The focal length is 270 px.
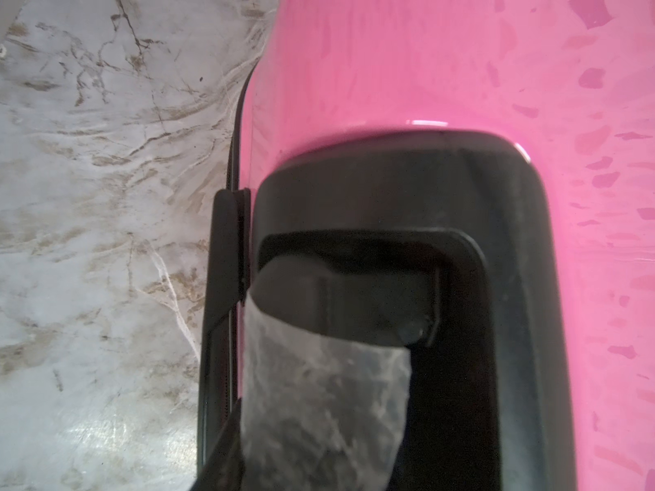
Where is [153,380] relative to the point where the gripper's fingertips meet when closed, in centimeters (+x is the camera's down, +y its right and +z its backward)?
(5.6, -14.1, -12.6)

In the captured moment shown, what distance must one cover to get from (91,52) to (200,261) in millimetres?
184

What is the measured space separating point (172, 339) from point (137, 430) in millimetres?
73

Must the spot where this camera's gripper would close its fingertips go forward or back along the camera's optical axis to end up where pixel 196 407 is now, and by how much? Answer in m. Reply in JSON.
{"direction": "forward", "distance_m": 0.139}

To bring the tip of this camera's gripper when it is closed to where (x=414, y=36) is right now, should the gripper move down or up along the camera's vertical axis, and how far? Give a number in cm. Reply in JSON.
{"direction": "up", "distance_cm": 9.7}

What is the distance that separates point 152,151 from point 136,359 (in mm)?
167

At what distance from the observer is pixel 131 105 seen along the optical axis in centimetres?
22.3

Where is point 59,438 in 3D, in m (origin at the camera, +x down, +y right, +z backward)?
(0.140, -0.209, -0.190)

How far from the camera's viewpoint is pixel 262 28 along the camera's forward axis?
277 millimetres

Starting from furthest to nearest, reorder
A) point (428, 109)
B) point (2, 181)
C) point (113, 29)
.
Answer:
point (113, 29) → point (2, 181) → point (428, 109)

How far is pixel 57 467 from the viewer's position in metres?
0.19

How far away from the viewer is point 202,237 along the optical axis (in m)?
0.24

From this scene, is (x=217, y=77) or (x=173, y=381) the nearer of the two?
(x=173, y=381)

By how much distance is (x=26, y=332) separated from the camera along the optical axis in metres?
0.18

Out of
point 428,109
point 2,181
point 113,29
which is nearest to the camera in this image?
point 428,109

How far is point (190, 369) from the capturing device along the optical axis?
0.23 m

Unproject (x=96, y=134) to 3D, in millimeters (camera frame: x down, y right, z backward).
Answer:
(-86, -191, -211)

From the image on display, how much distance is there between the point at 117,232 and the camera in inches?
8.41

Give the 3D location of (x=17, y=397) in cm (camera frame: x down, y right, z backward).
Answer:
(10.6, -23.3, -18.1)

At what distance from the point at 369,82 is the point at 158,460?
30.1 centimetres

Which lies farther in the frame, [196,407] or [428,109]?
[196,407]

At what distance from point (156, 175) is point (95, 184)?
0.150 ft

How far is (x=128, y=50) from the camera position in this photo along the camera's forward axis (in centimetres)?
22.5

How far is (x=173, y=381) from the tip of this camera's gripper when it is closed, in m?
0.19

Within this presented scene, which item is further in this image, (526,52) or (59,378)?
(59,378)

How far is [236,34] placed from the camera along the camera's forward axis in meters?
0.27

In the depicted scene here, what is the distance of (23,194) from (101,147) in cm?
6.3
